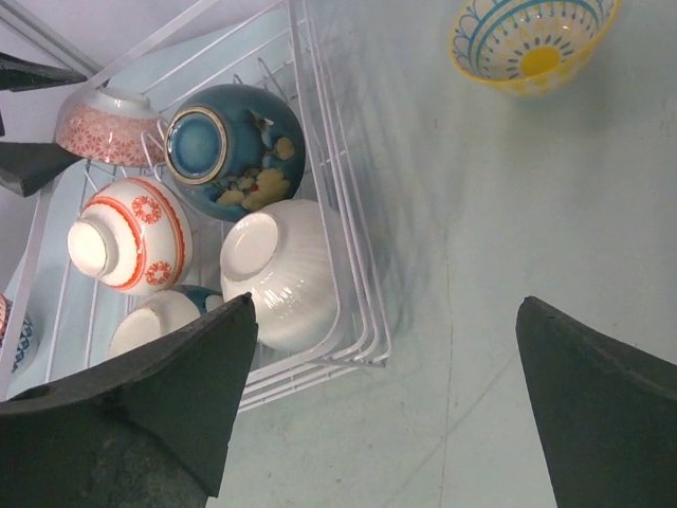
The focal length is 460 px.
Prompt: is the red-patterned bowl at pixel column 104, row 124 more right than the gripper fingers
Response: No.

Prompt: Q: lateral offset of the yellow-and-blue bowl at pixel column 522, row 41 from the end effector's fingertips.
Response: Right by 11 centimeters.

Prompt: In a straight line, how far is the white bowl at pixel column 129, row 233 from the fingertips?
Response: 32 centimeters.

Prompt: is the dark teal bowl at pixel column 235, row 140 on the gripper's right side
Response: No.

